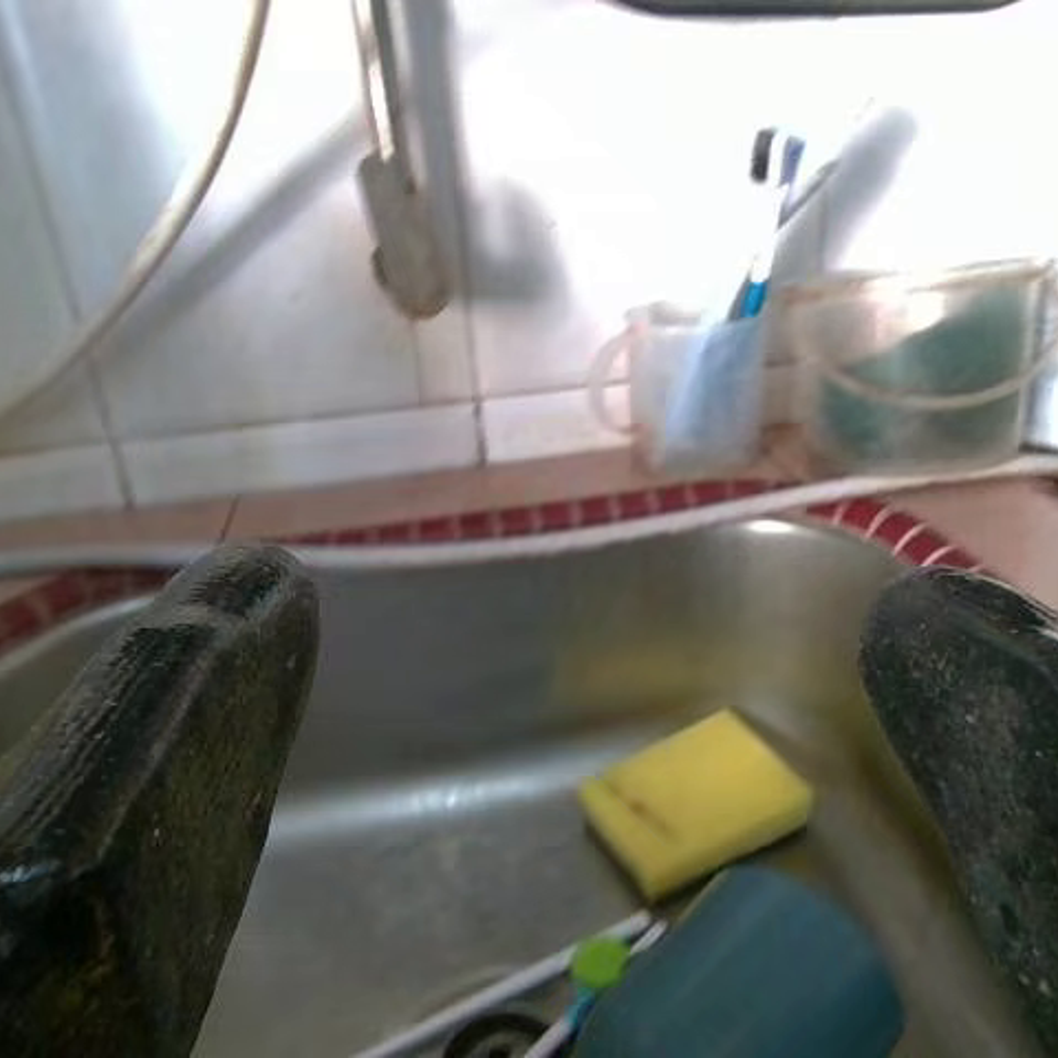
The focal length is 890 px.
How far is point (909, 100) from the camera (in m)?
0.453
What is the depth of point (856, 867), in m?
0.407
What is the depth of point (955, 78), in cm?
45.3
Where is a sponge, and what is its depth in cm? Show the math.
Location: (708, 794)
Edge pixels: (609, 845), (780, 759)
Apparent size = √((780 − 609)² + (845 − 759)²) = 191 px
True size ≈ 9.6 cm
Distance from the camera = focal length × true size / apparent size = 890 × 9.6 / 191 = 44.7 cm
